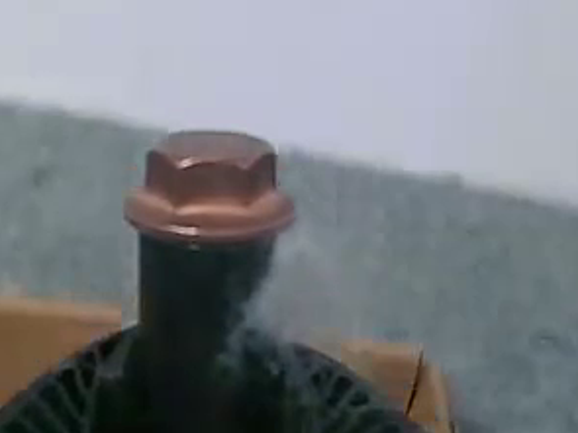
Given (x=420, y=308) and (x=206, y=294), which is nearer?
(x=206, y=294)

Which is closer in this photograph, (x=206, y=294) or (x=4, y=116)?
(x=206, y=294)

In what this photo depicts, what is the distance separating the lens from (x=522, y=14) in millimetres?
363

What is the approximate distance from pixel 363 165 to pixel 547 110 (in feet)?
0.281

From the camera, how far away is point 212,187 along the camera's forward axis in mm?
100

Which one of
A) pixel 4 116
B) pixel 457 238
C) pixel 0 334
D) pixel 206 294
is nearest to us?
pixel 206 294

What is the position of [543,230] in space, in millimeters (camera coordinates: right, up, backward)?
(110, -6, -386)

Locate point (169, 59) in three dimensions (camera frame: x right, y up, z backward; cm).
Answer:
(-5.4, 7.1, -39.8)

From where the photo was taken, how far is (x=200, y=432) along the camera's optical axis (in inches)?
4.17

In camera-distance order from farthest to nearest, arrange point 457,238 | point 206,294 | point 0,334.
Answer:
point 457,238 > point 0,334 > point 206,294

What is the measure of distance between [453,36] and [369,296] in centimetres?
11.9

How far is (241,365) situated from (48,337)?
17.1 centimetres

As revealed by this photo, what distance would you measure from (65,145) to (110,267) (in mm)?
92

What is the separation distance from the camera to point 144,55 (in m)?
0.398

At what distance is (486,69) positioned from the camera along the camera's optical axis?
1.242 feet

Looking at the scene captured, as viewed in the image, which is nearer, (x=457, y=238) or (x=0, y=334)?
(x=0, y=334)

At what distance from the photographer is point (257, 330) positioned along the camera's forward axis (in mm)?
106

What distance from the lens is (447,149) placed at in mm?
403

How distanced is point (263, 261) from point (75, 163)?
12.05 inches

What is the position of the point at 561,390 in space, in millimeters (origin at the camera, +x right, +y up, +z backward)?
(93, -59, -308)

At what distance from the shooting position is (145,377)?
0.353 ft

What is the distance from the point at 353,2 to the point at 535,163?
0.363 feet

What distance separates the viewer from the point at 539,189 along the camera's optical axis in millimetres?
406
